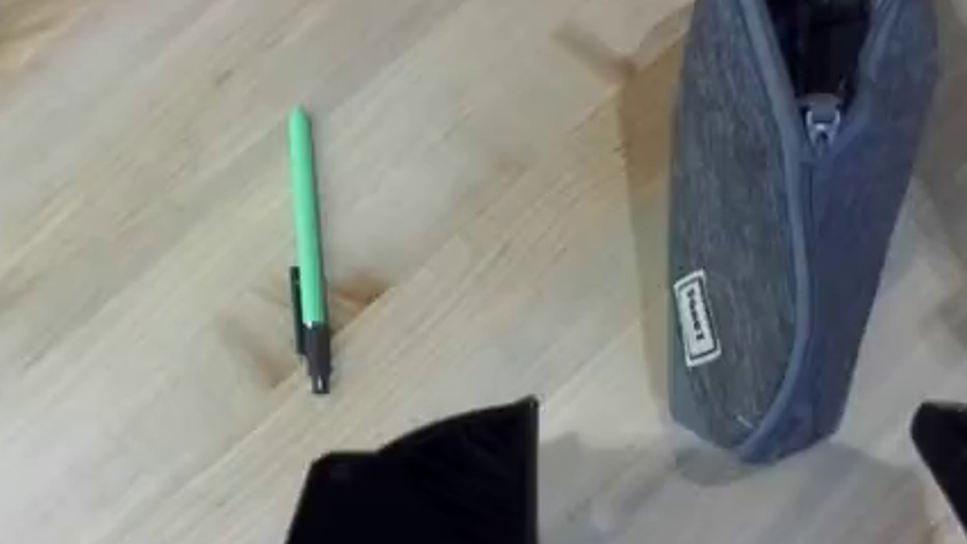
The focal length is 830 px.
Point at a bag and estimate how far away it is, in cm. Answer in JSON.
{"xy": [799, 237], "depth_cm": 29.6}
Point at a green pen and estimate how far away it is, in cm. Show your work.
Location: (303, 237)
Endpoints: (292, 110), (318, 391)
Apparent size = sqrt((318 - 292)^2 + (391 - 110)^2) = 282 px
Physical size ≈ 14.3 cm
Depth = focal length * physical size / apparent size = 830 * 14.3 / 282 = 42.1 cm
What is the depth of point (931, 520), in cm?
36.3
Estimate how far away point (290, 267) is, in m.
0.405
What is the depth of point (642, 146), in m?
0.404
